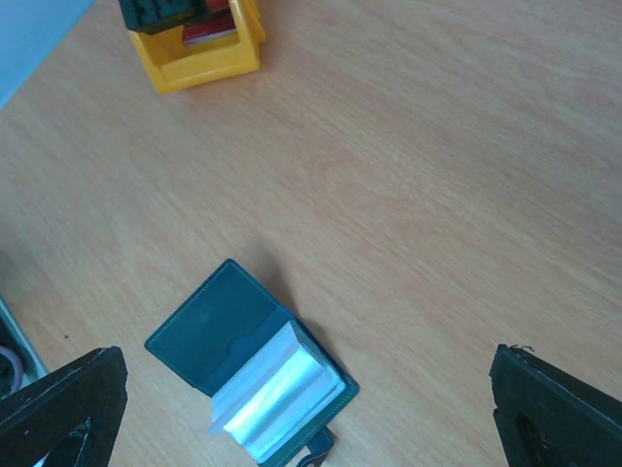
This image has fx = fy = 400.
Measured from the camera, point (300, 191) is 38.0 cm away.
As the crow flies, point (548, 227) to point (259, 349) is 25.4 cm.
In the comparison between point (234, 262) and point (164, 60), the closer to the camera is point (234, 262).
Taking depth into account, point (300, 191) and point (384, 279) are 11.4 cm apart.
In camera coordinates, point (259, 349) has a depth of 34.1 cm.
